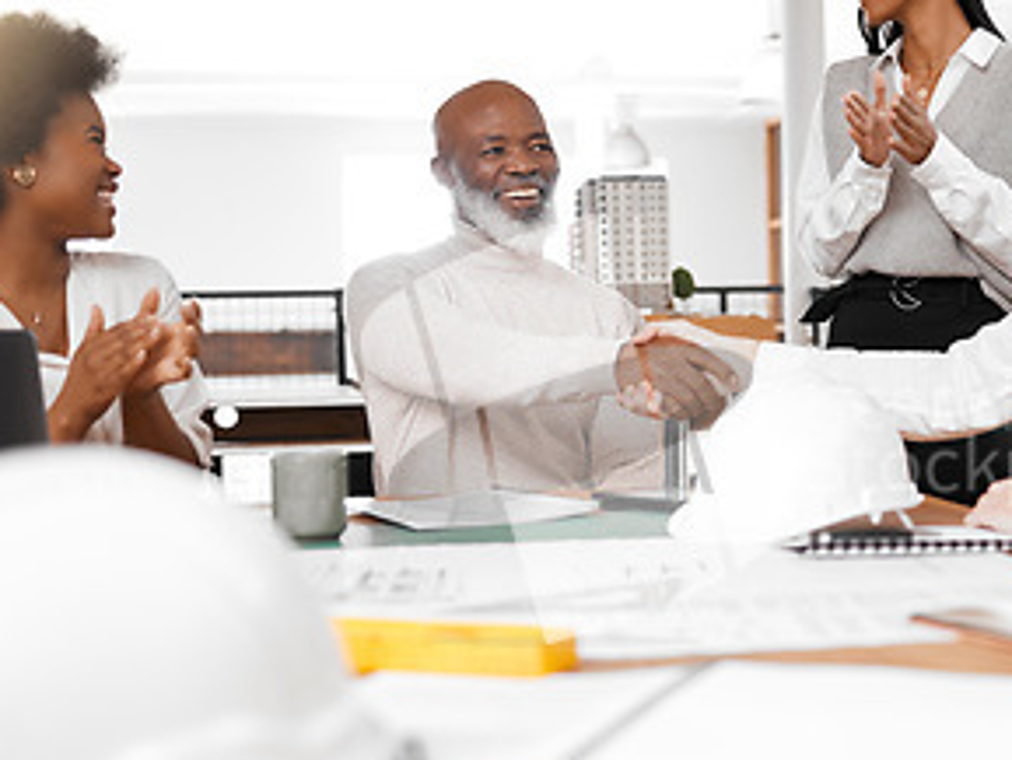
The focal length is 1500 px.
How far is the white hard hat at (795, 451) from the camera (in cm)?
136.5
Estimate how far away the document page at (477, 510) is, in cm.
178.3
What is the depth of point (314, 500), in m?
1.637
